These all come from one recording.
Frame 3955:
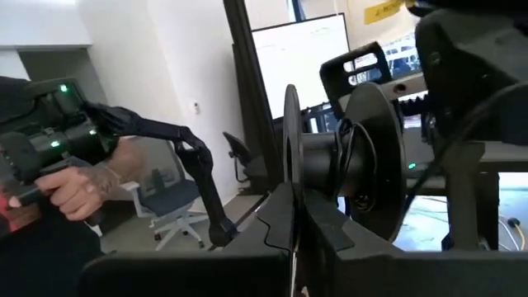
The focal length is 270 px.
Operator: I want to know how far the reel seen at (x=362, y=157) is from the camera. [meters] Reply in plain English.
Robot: Estimated at 0.14 meters.
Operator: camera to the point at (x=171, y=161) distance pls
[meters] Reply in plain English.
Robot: Close to 2.63 meters.
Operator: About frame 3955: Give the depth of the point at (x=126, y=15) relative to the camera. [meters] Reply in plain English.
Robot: Roughly 2.57 meters from the viewpoint.
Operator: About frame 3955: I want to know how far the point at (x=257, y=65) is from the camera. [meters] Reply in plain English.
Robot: Roughly 0.57 meters from the viewpoint.
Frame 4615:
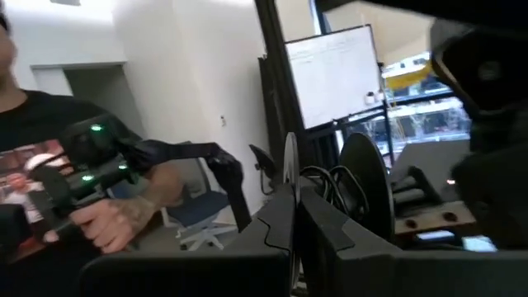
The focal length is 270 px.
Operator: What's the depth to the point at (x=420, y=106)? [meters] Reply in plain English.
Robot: 2.90 meters from the camera.
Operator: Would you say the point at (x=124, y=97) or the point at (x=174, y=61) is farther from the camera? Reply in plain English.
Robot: The point at (x=124, y=97) is the farther one.
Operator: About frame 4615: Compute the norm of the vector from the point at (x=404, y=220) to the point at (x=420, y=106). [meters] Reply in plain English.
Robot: Roughly 3.20 meters.
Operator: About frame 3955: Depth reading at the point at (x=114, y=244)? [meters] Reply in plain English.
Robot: Looks like 2.67 meters.
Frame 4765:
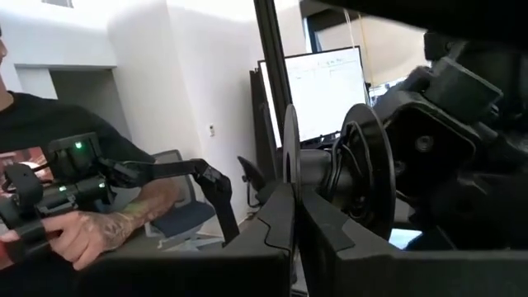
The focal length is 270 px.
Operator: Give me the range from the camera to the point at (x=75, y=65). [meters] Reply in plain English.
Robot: The depth is 2.75 meters.
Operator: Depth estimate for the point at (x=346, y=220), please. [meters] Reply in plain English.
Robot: The depth is 0.07 meters.
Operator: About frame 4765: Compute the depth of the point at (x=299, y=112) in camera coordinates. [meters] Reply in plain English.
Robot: I'd estimate 2.78 meters.
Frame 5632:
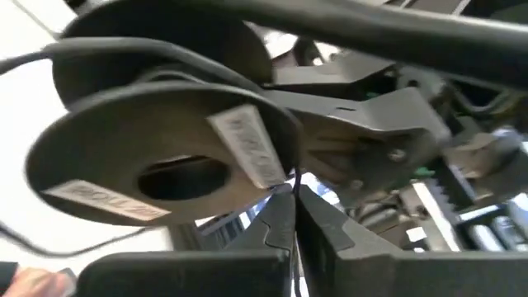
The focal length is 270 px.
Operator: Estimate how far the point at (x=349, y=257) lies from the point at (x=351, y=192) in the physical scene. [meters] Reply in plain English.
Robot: Approximately 0.07 meters.
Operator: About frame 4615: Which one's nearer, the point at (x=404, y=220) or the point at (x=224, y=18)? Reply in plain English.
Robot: The point at (x=404, y=220), by the look of it.
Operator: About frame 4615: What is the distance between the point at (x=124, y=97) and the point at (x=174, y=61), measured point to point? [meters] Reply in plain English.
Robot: Looks like 0.98 meters.
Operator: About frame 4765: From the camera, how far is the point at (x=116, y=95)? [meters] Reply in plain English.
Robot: Depth: 3.20 meters.
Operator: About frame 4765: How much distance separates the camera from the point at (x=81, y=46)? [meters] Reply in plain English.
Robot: I'd estimate 2.77 meters.
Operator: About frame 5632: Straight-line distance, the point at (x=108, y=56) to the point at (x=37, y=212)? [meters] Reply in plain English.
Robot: About 0.21 meters apart.
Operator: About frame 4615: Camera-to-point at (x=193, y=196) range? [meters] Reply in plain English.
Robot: Depth: 2.67 meters.
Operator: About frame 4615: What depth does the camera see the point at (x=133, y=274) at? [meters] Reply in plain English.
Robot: Looks like 0.03 meters.
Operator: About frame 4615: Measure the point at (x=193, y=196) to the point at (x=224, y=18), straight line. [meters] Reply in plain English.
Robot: I get 1.92 meters.
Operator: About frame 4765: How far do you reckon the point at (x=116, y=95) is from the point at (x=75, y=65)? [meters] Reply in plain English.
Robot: I'd say 0.53 meters.
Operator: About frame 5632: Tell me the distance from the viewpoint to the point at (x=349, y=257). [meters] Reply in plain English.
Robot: 0.05 meters from the camera.
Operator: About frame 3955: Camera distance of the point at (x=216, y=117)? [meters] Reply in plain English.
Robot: Its depth is about 2.95 meters.
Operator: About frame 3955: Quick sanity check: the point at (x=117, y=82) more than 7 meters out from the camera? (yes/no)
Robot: No
